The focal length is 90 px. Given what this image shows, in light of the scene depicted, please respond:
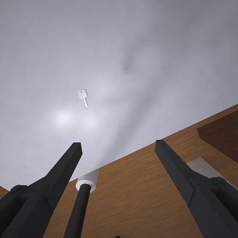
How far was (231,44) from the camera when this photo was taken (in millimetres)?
263

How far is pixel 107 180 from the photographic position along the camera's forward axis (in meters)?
1.475

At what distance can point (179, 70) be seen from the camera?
0.926ft

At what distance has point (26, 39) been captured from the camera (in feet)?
0.791

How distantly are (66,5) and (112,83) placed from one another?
20.3 centimetres

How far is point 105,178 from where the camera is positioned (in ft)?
4.788

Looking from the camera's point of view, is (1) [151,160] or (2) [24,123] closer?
(2) [24,123]

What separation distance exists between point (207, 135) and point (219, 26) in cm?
118.1

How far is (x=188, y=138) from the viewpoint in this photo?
48.81 inches

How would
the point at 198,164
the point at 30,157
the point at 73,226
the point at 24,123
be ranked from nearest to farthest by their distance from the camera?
1. the point at 73,226
2. the point at 24,123
3. the point at 30,157
4. the point at 198,164

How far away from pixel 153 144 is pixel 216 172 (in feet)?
2.624

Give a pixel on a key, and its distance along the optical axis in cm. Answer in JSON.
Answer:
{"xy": [82, 95], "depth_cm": 29.5}

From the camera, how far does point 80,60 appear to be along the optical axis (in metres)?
0.263

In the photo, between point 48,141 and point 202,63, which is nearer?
point 202,63

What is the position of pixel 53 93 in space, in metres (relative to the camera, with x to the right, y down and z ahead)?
(-0.205, -0.080, 0.292)

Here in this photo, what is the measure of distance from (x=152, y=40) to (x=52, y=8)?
0.255 m

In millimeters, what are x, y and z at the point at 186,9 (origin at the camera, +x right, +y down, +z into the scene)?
(168, -272, 232)

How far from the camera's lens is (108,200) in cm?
166.6
